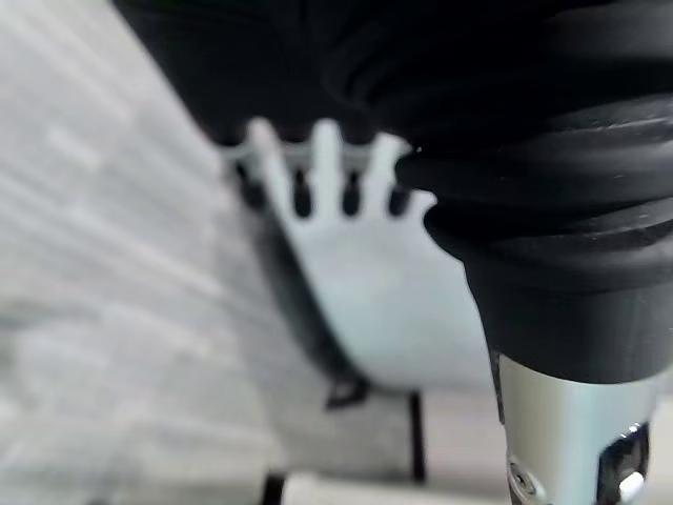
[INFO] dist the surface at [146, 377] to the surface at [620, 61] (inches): 22.8
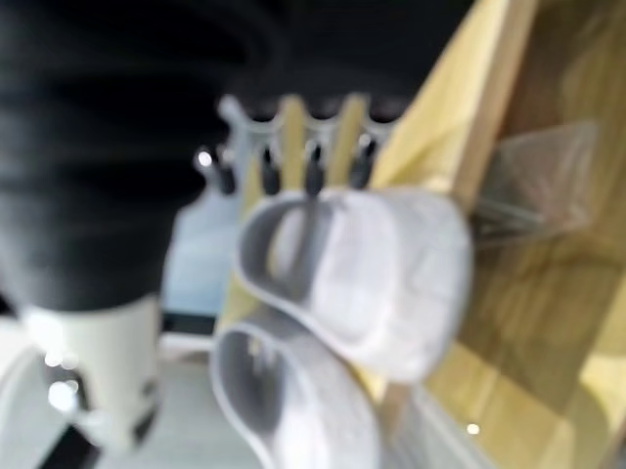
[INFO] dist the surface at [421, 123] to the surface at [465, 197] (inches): 2.3
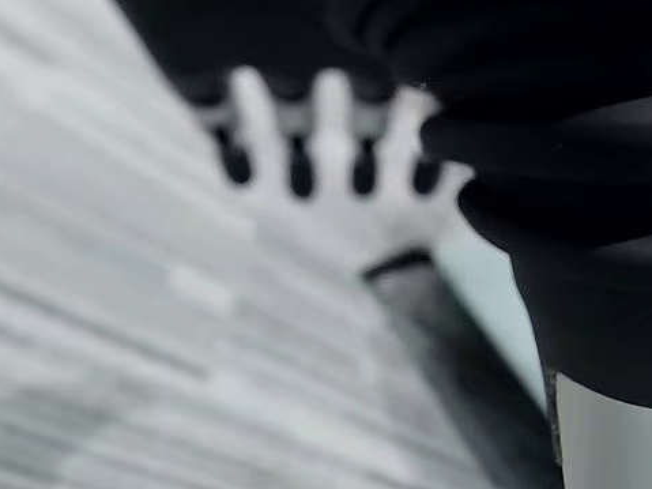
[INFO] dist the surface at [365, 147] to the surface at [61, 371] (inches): 12.4
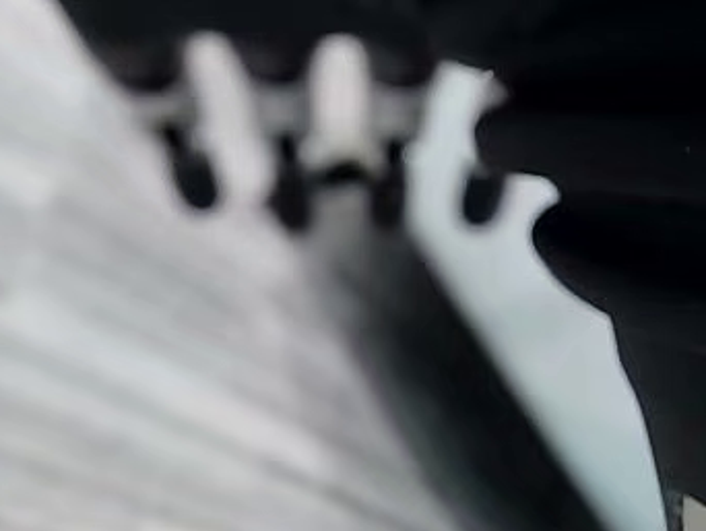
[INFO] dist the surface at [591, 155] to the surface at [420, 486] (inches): 22.1
